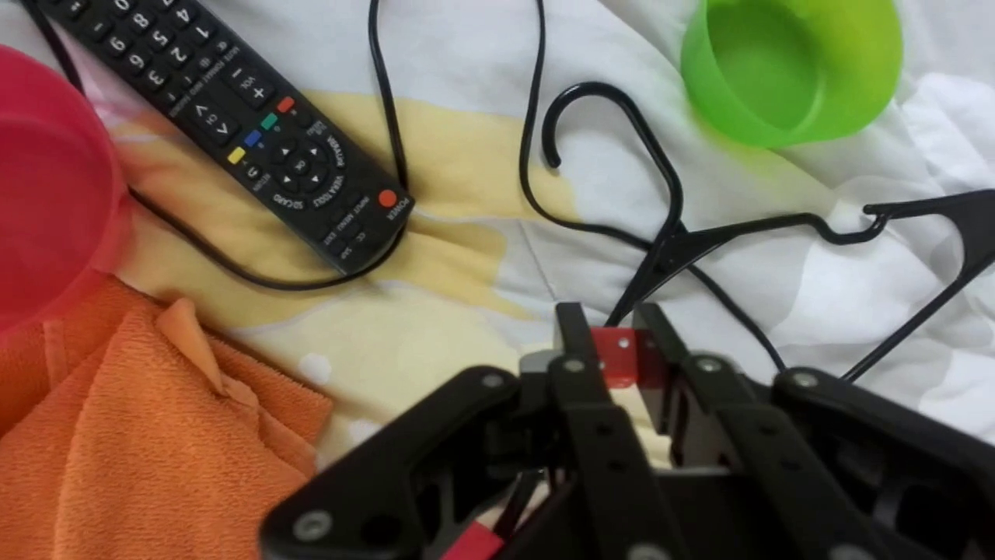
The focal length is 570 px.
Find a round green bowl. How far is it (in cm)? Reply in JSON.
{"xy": [789, 61], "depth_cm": 34.6}
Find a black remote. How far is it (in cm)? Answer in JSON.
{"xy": [164, 43], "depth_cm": 25.6}
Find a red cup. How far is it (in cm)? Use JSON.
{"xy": [64, 193], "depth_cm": 25.5}
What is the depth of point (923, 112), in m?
0.365
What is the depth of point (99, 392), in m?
0.228
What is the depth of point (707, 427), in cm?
10.4
